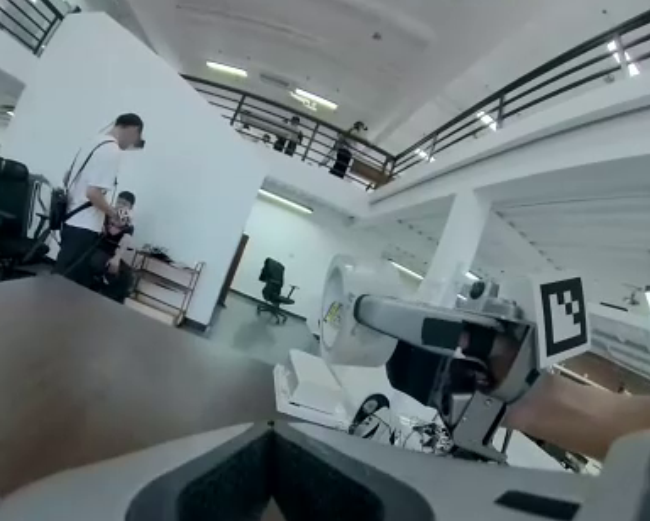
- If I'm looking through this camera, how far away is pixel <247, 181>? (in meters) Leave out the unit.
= 2.854
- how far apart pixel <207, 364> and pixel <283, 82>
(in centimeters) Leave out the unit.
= 620.6
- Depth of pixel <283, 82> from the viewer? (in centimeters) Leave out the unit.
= 516.1
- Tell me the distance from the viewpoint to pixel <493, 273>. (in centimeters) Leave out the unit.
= 492.1
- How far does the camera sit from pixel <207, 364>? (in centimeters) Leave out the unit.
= 73.5
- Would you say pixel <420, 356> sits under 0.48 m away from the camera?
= yep
